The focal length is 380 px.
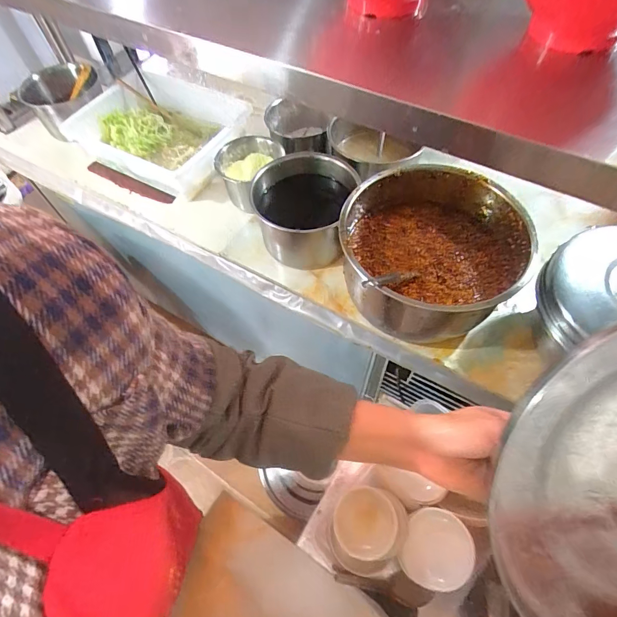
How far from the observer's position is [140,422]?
0.237 meters

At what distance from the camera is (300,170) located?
2.432 feet

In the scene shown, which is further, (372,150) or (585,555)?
(372,150)

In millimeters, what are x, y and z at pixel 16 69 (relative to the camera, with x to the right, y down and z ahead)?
(-844, -690, 1080)

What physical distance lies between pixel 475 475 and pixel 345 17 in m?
0.561

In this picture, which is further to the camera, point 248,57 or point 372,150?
point 372,150

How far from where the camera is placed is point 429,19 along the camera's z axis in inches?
18.00

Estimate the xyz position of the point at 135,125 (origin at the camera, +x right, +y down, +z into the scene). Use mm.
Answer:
(-421, -445, 912)

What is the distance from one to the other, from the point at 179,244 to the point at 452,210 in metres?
0.560

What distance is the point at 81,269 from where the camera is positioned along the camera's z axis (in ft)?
0.719

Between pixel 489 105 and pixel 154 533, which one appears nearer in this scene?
pixel 154 533

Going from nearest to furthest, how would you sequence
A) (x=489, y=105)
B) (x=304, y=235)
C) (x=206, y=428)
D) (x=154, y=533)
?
(x=154, y=533), (x=206, y=428), (x=489, y=105), (x=304, y=235)

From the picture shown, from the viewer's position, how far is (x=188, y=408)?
306mm

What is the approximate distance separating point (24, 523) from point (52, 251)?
13.9 cm

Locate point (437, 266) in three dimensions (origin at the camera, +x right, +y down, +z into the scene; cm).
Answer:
(21.5, -7.0, 63.1)

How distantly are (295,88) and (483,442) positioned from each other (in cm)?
39.6

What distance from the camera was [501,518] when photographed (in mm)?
285

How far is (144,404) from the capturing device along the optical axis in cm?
23.3

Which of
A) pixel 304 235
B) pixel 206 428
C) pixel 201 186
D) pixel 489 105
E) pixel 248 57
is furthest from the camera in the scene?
pixel 201 186

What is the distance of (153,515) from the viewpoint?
0.269 m

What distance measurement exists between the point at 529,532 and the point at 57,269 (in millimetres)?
374

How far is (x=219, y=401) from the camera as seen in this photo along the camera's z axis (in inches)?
13.45

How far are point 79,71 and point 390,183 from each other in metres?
0.921
